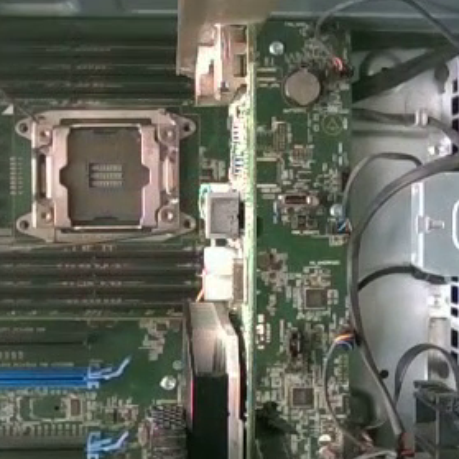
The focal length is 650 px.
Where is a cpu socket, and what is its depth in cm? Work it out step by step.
Location: (104, 165)
Edges: (33, 176), (178, 176)
Apparent size = 178 − 33 = 145 px
Physical size ≈ 8.3 cm
Depth = focal length × physical size / apparent size = 650 × 8.3 / 145 = 37.2 cm
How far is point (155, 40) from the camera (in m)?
0.372
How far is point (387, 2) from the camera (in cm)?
34.9
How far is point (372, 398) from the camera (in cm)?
39.1
